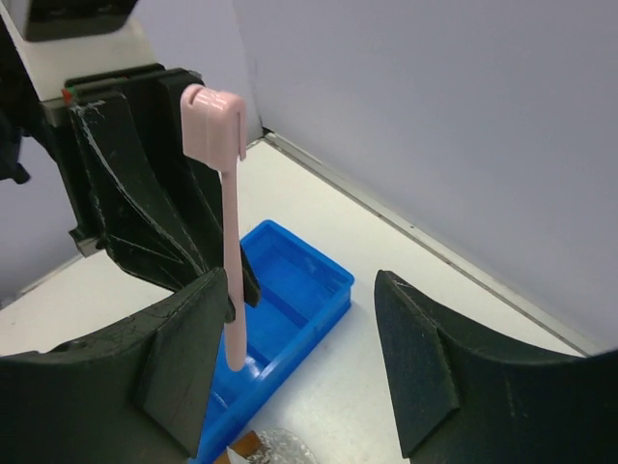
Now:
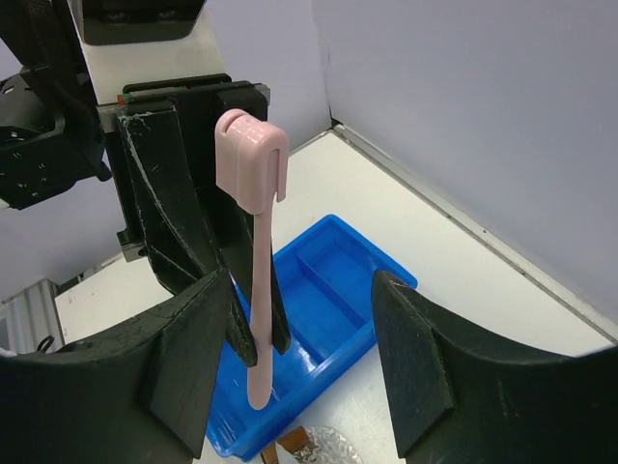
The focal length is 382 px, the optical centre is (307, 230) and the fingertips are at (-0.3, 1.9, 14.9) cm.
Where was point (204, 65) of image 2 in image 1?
[138, 56]
